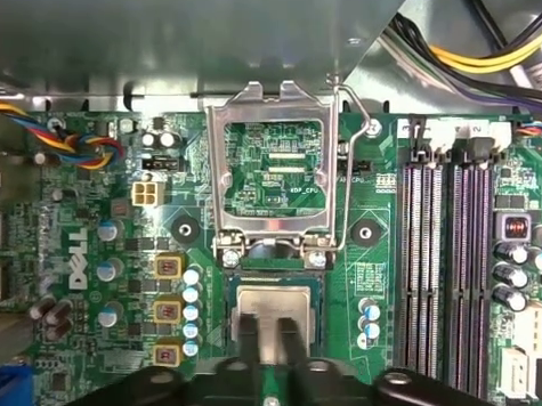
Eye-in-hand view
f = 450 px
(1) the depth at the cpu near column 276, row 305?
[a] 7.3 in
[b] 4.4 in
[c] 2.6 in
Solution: a
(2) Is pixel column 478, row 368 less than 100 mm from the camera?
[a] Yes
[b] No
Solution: b
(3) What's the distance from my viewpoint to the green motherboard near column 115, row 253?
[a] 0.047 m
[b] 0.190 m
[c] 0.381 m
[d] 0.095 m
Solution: b
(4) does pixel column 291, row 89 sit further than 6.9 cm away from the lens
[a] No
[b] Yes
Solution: b
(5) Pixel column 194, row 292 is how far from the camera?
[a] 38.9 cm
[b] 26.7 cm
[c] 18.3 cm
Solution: c
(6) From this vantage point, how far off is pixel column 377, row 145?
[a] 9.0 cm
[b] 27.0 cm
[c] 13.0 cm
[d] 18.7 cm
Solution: d
